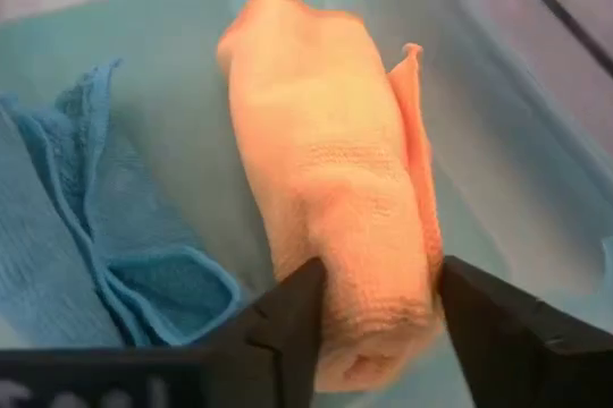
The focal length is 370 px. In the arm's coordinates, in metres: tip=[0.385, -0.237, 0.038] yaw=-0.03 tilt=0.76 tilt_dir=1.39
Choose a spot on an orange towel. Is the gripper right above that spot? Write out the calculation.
Orange towel: pixel (335, 204)
Where the gripper would land: (382, 268)
Offset right in the image ≈ -0.015 m
Offset up in the image ≈ 0.015 m
Image right, in the arm's axes = (cos(yaw), sin(yaw)) = (cos(-0.03), sin(-0.03)) = (1.000, -0.030)
Image up, in the arm's axes = (-sin(yaw), cos(yaw)) = (0.030, 1.000)
Move = offset right * image right + offset up * image up = -0.015 * (1.000, -0.030) + 0.015 * (0.030, 1.000) = (-0.015, 0.015) m
New position = tip + move = (0.385, -0.237) + (-0.015, 0.015) = (0.370, -0.222) m
Distance to move = sqrt((-0.015)^2 + 0.015^2) = 0.021 m
Lined up (within 0.02 m)? 0.021 >= 0.02, so no
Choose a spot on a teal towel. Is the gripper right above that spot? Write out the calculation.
Teal towel: pixel (90, 227)
Where the gripper would land: (382, 268)
Offset right in the image ≈ -0.099 m
Offset up in the image ≈ 0.017 m
Image right, in the arm's axes = (cos(yaw), sin(yaw)) = (cos(-0.03), sin(-0.03)) = (1.000, -0.030)
Image up, in the arm's axes = (-sin(yaw), cos(yaw)) = (0.030, 1.000)
Move = offset right * image right + offset up * image up = -0.099 * (1.000, -0.030) + 0.017 * (0.030, 1.000) = (-0.098, 0.020) m
New position = tip + move = (0.385, -0.237) + (-0.098, 0.020) = (0.287, -0.217) m
Distance to move = sqrt((-0.098)^2 + 0.020^2) = 0.100 m
Lined up (within 0.02 m)? 0.100 >= 0.02, so no
